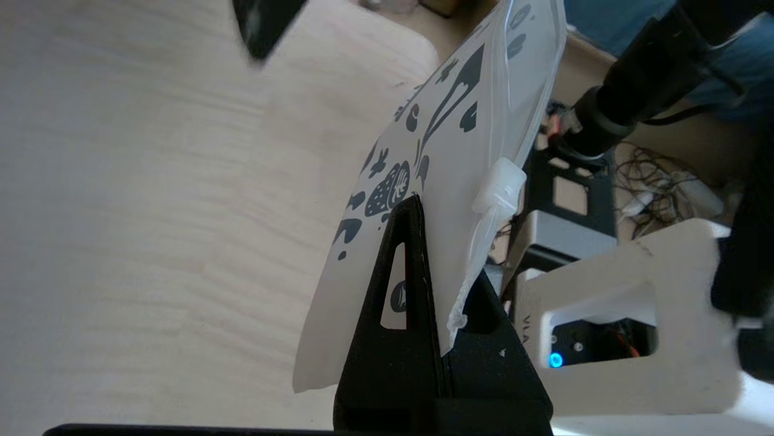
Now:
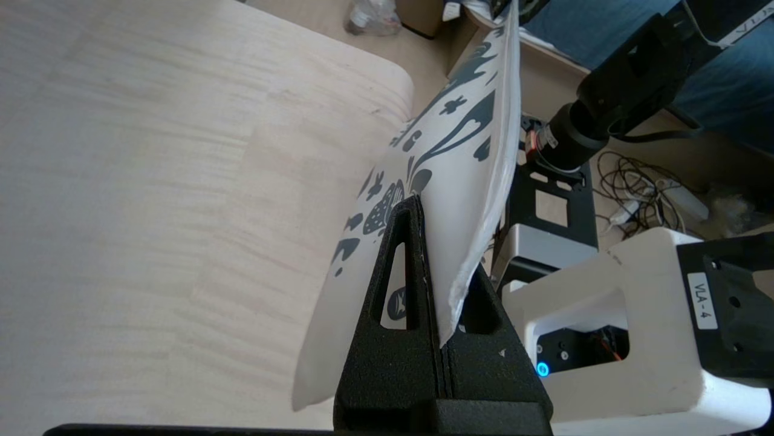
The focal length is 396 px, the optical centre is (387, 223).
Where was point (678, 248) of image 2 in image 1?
[719, 241]
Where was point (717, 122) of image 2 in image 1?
[741, 114]
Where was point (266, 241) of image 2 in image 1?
[282, 216]
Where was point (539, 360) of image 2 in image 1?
[553, 350]
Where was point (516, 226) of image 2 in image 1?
[534, 213]
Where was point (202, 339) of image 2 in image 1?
[214, 317]
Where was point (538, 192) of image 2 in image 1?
[558, 179]
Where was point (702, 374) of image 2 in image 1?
[741, 375]
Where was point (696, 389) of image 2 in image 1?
[733, 391]
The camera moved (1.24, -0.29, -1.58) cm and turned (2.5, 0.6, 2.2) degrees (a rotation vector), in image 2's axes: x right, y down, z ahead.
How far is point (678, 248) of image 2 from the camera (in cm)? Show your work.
Same point in image 1: (719, 241)
Lens distortion: small
Without the rotation = (719, 241) rotated by (-2.5, -0.6, -2.2) degrees = (713, 246)
Parallax in x = 713 − 678 = 35 px
Pixels from centre = 713 − 387 = 326 px
Depth = (focal length × move right − pixels from centre × move ahead) / parallax = (396 × 1.24 − 326 × (-1.58)) / 35 = (491.04 − (-515.08)) / 35 = 1006.12 / 35 = 28.7 cm
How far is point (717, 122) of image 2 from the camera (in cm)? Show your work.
Same point in image 1: (741, 114)
Lens distortion: small
Without the rotation = (741, 114) rotated by (-2.5, -0.6, -2.2) degrees = (726, 120)
Parallax in x = 726 − 717 = 9 px, too small to triangulate
Estimated depth ≈ 136.3 cm
